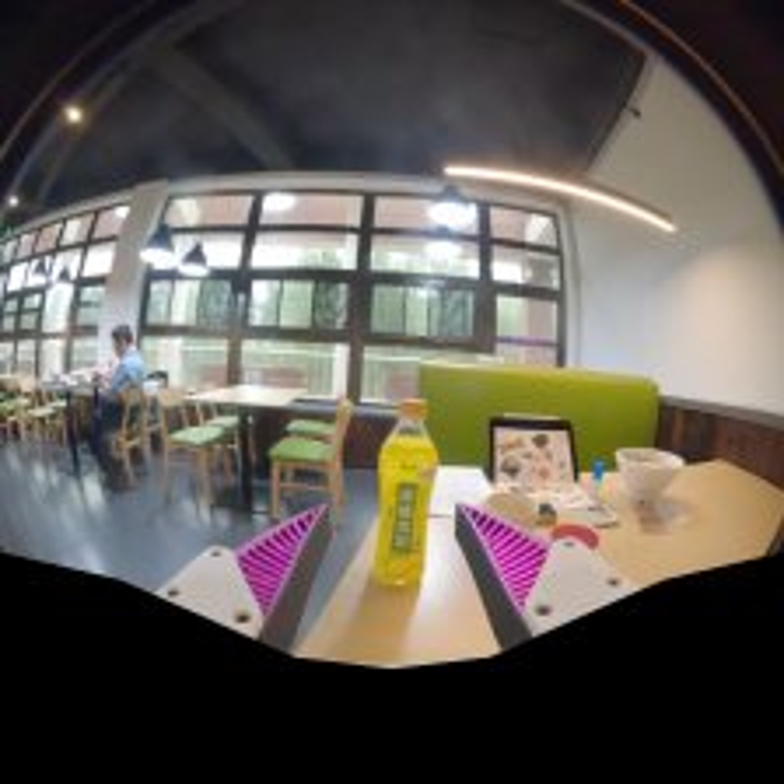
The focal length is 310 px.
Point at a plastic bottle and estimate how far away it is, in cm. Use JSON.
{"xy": [407, 460], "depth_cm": 29.5}
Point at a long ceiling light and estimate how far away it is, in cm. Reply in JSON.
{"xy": [607, 197], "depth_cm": 86.0}
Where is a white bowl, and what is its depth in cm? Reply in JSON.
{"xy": [645, 470], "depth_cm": 44.7}
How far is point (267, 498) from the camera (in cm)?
209.5
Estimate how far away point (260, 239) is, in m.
2.919
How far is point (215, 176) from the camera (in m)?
2.408
